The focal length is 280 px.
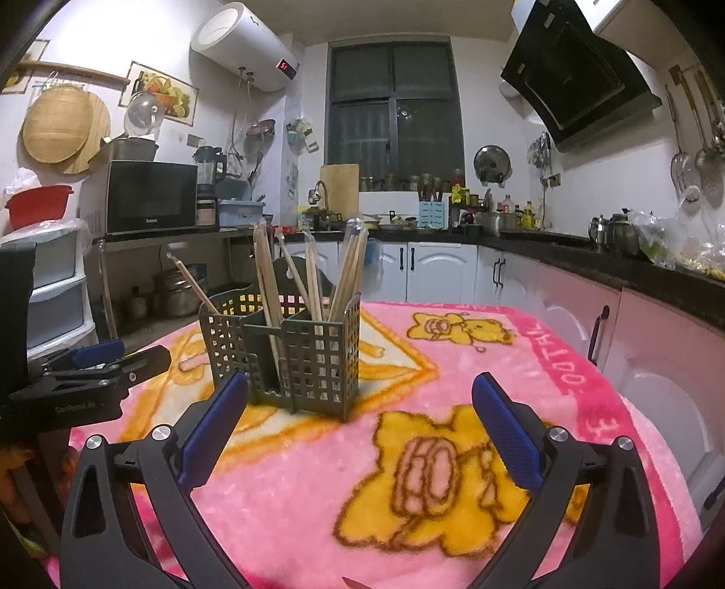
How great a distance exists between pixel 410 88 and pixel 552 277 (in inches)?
86.69

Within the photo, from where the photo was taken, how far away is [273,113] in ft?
5.748

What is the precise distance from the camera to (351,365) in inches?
11.48

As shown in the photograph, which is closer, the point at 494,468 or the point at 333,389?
the point at 494,468

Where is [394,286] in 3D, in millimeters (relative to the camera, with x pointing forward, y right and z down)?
(1628, 205, -70)

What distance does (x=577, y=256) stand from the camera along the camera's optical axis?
433 mm

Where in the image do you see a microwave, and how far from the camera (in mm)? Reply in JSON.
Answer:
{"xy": [150, 199], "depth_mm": 739}

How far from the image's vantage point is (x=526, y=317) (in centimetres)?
57.1

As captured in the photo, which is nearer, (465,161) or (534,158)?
(534,158)

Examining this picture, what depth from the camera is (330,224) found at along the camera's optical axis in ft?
6.775

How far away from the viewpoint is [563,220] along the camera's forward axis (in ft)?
4.235

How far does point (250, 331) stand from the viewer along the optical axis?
271 millimetres

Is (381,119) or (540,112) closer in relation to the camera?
(540,112)

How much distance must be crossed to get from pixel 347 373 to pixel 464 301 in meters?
1.420

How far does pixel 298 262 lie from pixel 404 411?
0.207m

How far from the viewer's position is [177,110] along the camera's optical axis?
107.2 centimetres

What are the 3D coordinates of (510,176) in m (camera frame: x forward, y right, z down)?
(1.776, 1.163, -0.936)

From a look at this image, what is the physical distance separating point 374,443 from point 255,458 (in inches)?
4.38
